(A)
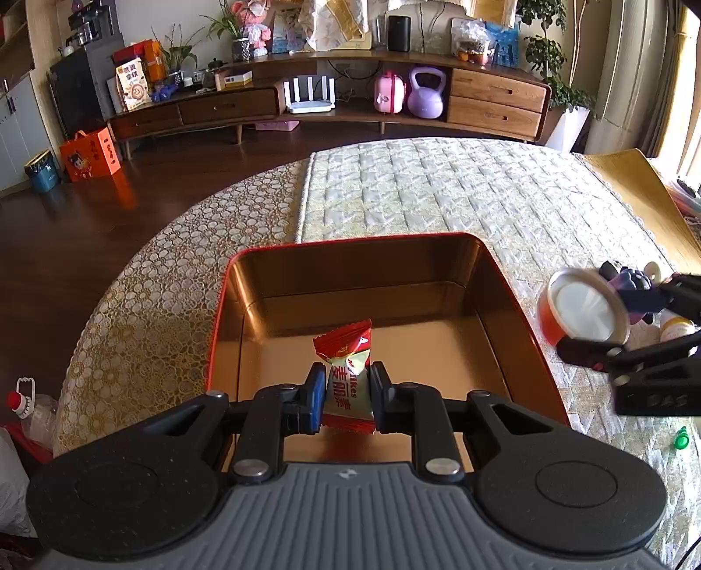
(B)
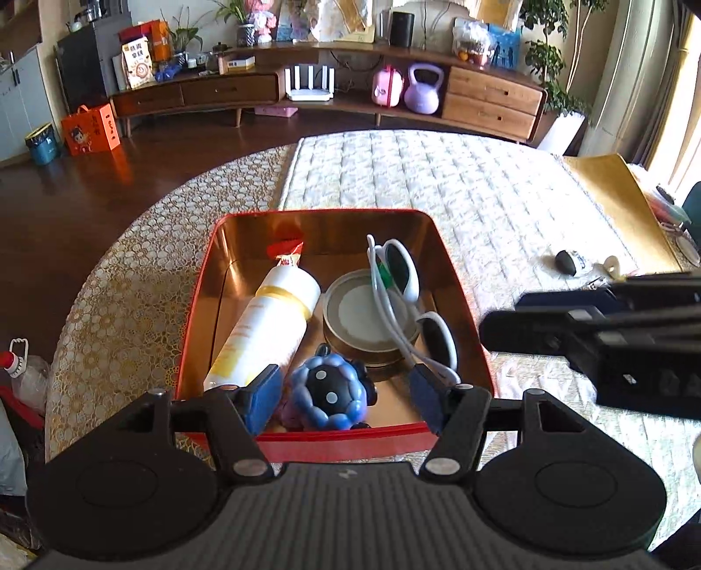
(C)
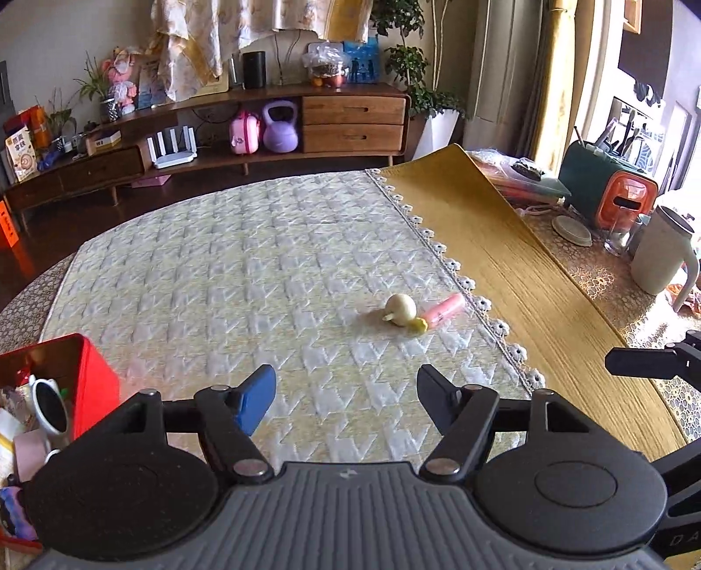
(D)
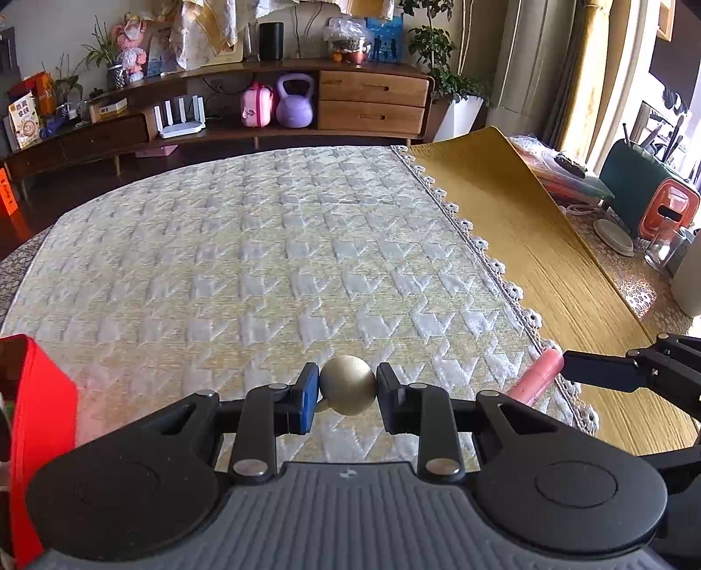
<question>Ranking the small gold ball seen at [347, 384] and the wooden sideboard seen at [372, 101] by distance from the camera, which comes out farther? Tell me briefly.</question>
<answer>It's the wooden sideboard.</answer>
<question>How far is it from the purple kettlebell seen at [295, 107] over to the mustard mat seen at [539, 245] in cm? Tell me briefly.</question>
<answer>Roughly 130.6cm.</answer>
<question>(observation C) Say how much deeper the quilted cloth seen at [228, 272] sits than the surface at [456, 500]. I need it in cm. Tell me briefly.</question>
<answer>Just about 31.2cm.</answer>
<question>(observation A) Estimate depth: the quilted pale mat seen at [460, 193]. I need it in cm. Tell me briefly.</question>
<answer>Roughly 37.6cm from the viewpoint.</answer>
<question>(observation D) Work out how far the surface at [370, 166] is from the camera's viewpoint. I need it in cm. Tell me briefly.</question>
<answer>That's 42.8cm.</answer>
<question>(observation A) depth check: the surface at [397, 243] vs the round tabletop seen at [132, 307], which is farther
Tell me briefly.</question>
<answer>The more distant is the round tabletop seen at [132, 307].</answer>
